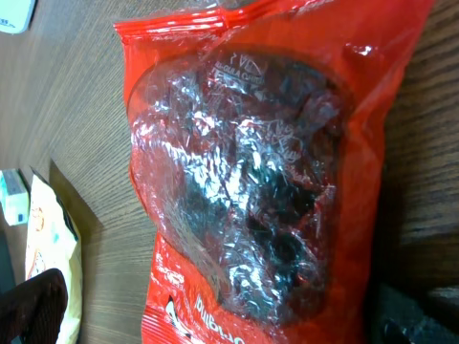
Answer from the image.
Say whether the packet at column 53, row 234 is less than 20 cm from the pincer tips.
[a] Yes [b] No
[b] No

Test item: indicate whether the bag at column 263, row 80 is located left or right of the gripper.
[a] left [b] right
[b] right

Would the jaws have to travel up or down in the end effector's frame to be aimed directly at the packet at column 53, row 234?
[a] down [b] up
[a] down

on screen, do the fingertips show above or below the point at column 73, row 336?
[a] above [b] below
[a] above

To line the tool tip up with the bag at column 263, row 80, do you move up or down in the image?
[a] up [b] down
[a] up

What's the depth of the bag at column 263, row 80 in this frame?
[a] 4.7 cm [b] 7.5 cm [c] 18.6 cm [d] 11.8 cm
[b] 7.5 cm

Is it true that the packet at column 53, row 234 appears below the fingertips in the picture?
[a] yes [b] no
[b] no

